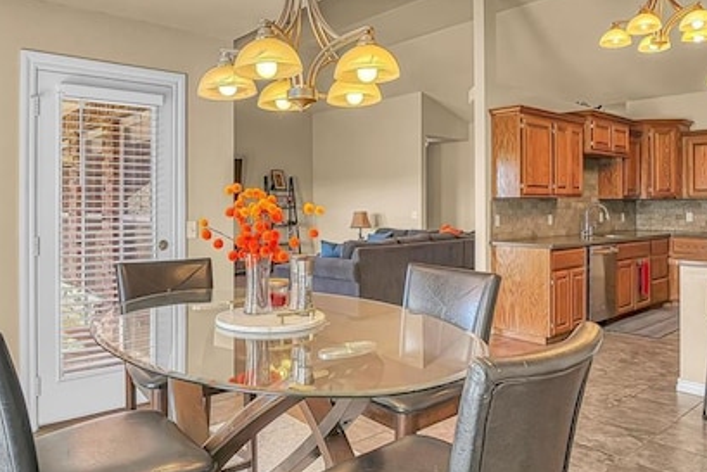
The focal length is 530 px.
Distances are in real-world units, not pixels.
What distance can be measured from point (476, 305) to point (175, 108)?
7.96 feet

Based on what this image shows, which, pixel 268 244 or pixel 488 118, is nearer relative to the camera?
pixel 268 244

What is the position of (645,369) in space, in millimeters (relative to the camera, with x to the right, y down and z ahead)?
(2278, 1035, 4432)

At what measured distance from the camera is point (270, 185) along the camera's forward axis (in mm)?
9593

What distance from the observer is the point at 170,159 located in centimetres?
352

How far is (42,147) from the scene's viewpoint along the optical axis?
301 centimetres

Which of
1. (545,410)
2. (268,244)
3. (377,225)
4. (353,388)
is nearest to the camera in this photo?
(545,410)

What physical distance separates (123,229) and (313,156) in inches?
281

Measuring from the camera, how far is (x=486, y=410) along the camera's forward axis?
3.48 feet

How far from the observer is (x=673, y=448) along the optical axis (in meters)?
3.04

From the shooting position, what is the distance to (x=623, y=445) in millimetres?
3071

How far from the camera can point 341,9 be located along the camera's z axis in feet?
18.8

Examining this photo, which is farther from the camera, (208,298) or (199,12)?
(199,12)

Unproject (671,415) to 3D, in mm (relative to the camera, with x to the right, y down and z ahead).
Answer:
(1939, 1095, 3489)

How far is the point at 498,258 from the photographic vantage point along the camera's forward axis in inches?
211

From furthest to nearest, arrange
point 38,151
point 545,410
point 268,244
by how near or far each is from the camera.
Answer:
1. point 38,151
2. point 268,244
3. point 545,410

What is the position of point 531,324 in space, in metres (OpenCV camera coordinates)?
(1.65, 0.81, 5.18)

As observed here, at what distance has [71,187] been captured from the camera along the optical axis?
3141mm

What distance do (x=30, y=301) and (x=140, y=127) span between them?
1268 millimetres

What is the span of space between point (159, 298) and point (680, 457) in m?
2.80

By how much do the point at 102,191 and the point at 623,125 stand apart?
610 centimetres

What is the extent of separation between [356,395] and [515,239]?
15.2ft

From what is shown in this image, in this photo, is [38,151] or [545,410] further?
[38,151]
